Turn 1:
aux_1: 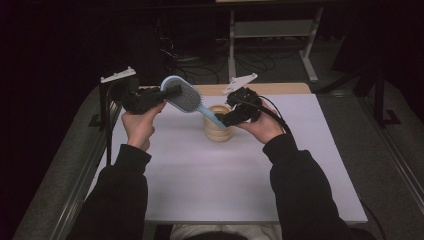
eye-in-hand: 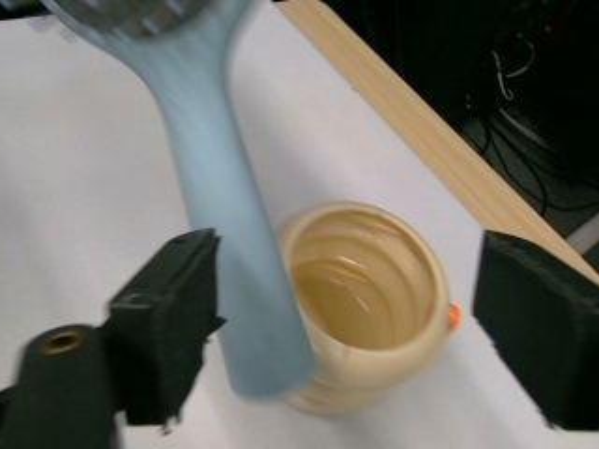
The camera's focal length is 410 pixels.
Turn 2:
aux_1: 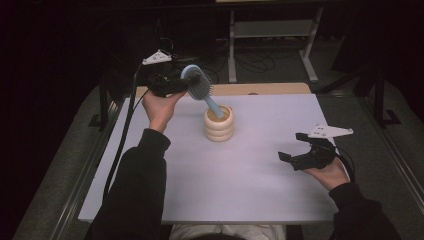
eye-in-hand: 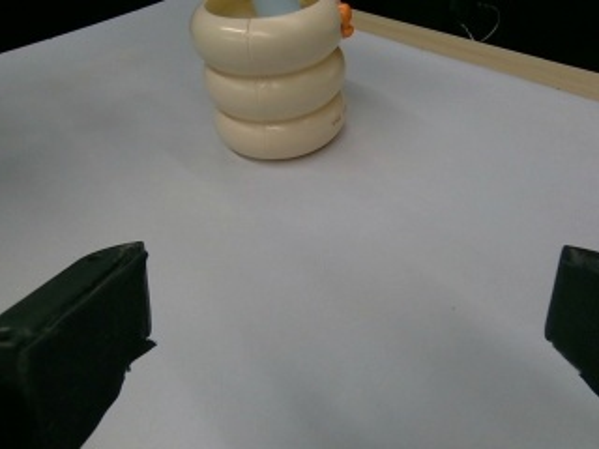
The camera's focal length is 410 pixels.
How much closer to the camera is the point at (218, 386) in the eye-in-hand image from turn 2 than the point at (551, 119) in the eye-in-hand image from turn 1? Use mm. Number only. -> 1230
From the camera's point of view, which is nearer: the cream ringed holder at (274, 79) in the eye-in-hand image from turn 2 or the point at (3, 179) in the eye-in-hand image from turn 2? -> cream ringed holder at (274, 79) in the eye-in-hand image from turn 2
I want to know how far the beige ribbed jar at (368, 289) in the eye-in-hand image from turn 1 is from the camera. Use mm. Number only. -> 246
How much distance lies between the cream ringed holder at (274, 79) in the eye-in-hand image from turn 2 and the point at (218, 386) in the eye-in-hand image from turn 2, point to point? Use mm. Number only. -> 180
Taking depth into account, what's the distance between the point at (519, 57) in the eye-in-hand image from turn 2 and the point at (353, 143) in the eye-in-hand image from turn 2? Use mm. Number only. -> 249
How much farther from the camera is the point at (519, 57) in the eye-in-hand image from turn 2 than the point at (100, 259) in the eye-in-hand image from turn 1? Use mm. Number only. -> 139
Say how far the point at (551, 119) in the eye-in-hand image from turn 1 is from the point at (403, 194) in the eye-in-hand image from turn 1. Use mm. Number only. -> 1362
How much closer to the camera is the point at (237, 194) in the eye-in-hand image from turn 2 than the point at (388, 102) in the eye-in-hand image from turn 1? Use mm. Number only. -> 189
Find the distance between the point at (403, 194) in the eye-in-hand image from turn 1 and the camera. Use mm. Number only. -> 368
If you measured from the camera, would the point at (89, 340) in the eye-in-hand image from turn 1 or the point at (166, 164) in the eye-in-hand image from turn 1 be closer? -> point at (89, 340) in the eye-in-hand image from turn 1
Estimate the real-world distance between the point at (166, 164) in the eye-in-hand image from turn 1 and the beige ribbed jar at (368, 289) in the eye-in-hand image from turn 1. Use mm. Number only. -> 198
